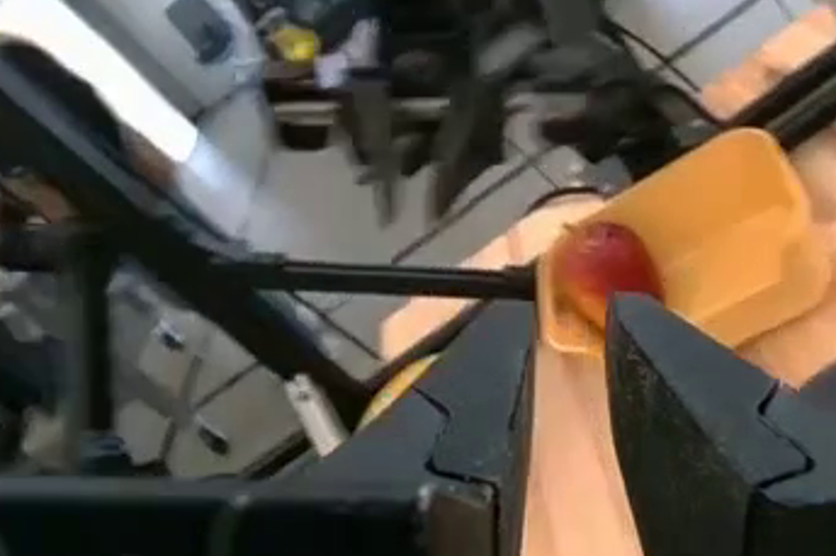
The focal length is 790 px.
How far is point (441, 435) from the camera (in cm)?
6.5
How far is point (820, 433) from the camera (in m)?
0.07
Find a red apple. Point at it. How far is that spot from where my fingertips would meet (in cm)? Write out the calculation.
Where the fingertips would meet: pixel (578, 315), depth ≈ 10.9 cm
Red apple: pixel (601, 258), depth ≈ 59.7 cm
Forward = object depth - fingertip depth = 59.7 - 10.9 = 48.8 cm
Right of the fingertips ≈ 6.5 cm
Down from the fingertips ≈ 4.0 cm
Distance = sqrt(forward^2 + right^2 + down^2) = sqrt(48.8^2 + 6.5^2 + 4.0^2) = 49.4 cm
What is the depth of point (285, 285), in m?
0.65
